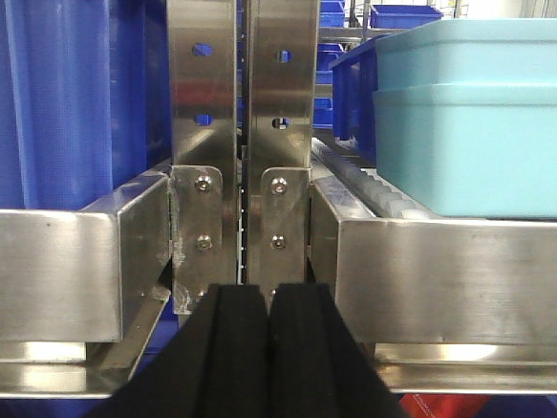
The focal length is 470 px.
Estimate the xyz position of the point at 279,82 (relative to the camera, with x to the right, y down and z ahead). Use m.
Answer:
(0.001, -0.093, 0.342)

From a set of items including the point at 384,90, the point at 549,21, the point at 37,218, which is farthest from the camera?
the point at 384,90

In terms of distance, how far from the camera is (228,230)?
37.4 cm

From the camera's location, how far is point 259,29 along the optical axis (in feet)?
1.063

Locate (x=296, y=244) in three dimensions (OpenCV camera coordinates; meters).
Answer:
(0.014, 0.028, 0.379)

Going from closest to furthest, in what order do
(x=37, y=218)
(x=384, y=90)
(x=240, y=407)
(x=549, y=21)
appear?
(x=240, y=407) < (x=37, y=218) < (x=549, y=21) < (x=384, y=90)

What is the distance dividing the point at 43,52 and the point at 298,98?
0.171 metres

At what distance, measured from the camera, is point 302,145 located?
35.9cm

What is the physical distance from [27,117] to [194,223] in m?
0.146

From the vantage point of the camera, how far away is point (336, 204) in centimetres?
30.4

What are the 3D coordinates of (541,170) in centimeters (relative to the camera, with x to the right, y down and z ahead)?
(18.7, -2.8, 34.7)

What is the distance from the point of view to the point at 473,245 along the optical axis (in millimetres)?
265

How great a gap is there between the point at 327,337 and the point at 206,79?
27.2 centimetres

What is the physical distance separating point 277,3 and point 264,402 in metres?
0.296

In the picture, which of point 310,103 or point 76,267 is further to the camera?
point 310,103

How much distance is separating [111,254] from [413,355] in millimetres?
189

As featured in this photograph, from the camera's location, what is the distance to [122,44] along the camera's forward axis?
33.8 cm

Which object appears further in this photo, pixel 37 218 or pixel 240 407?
pixel 37 218

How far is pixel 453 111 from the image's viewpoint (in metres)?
0.346

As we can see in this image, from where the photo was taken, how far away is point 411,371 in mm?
300

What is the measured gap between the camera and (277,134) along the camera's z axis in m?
0.356

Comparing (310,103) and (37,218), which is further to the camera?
(310,103)

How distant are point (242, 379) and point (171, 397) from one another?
14 millimetres
